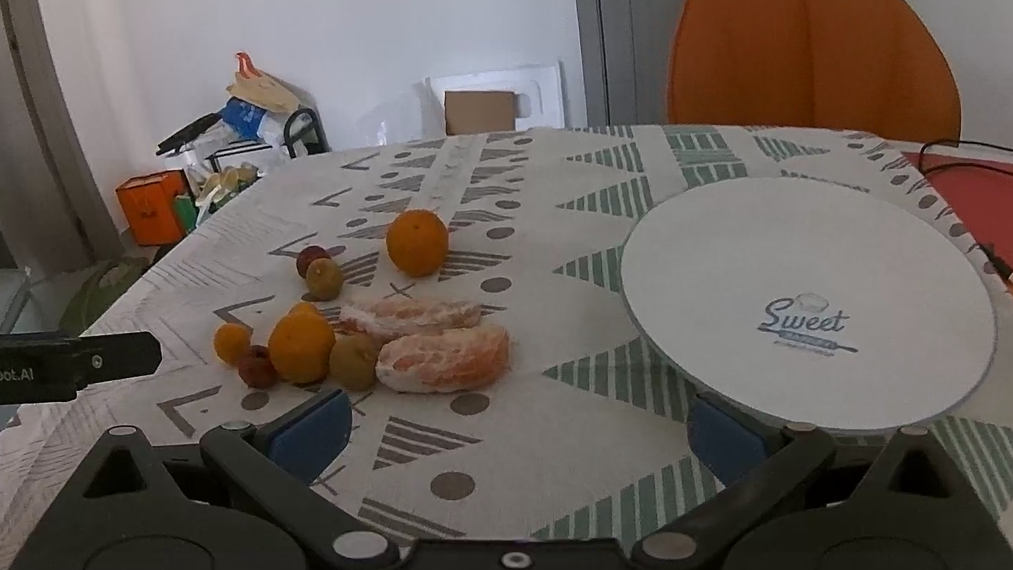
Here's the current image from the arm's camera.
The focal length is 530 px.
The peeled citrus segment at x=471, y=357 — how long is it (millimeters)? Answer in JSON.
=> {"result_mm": 67}
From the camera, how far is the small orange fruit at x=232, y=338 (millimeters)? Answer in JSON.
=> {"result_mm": 289}
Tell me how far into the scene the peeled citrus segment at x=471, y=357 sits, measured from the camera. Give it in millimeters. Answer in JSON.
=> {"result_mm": 250}
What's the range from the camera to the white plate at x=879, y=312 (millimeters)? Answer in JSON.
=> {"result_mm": 242}
